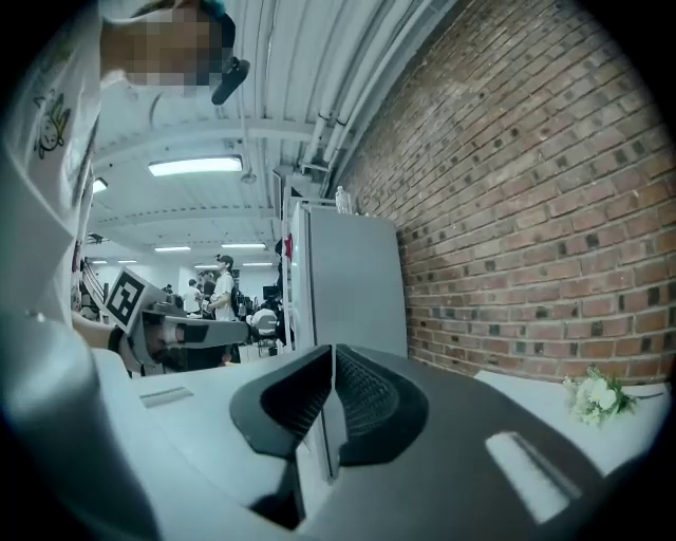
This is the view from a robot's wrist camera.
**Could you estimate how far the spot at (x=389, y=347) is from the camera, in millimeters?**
739

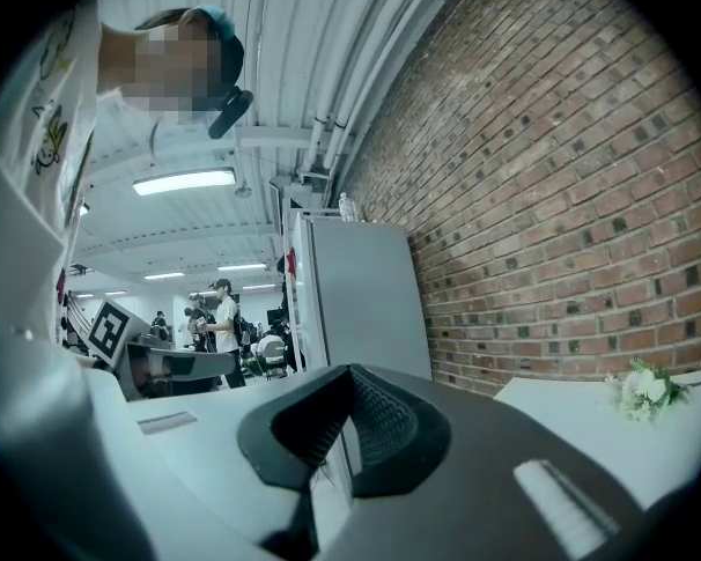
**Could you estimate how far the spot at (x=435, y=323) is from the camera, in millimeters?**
825

